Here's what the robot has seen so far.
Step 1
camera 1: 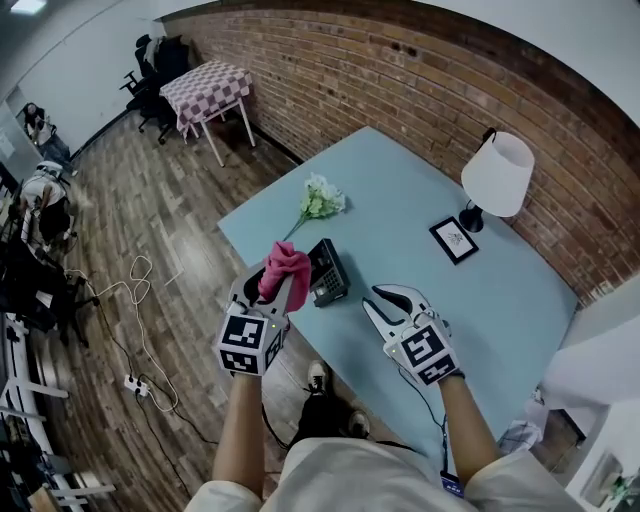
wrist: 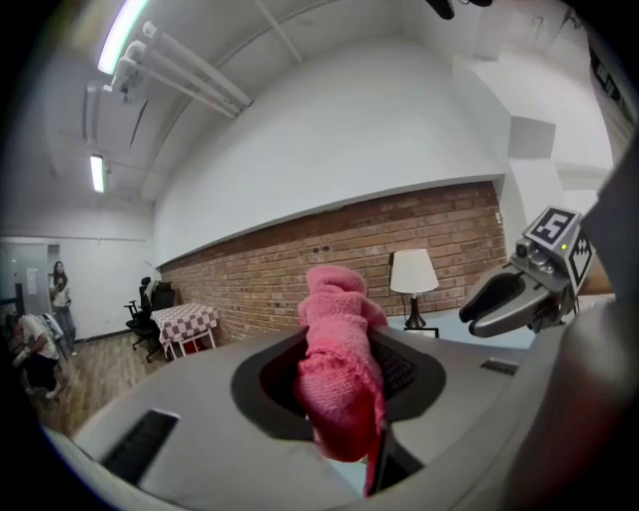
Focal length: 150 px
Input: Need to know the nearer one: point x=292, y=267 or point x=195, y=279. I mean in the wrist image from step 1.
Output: point x=292, y=267
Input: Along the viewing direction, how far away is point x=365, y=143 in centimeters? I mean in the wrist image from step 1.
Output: 67.3 cm
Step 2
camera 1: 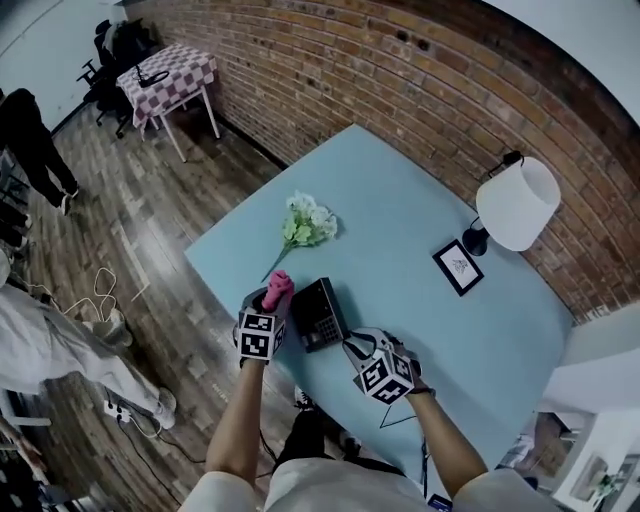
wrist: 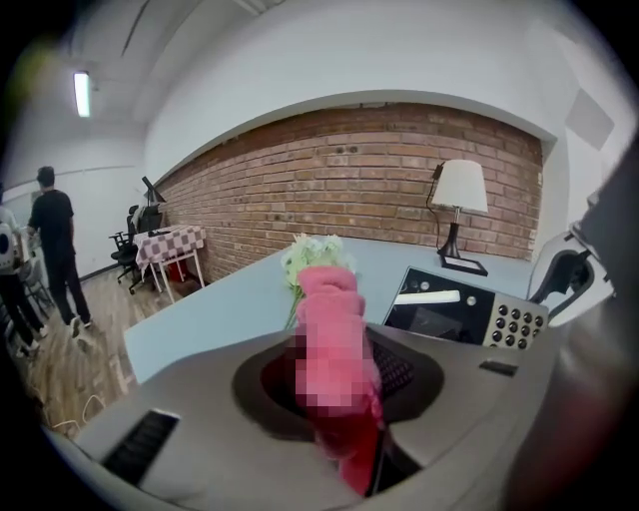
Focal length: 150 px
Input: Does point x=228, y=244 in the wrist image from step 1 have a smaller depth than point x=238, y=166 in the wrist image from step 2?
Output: no
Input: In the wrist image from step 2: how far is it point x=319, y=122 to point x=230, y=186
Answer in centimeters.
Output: 78.5 cm
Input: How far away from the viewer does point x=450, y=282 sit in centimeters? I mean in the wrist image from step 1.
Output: 65.8 cm
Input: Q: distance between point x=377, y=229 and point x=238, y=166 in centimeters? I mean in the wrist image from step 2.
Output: 102.9 cm
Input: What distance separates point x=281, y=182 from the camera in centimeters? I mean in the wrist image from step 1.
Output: 86.9 cm
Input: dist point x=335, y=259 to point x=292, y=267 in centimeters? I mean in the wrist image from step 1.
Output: 32.1 cm
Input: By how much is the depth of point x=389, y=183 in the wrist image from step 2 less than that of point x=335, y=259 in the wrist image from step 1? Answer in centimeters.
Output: 26.9 cm
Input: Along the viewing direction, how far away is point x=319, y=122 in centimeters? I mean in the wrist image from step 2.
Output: 64.5 cm
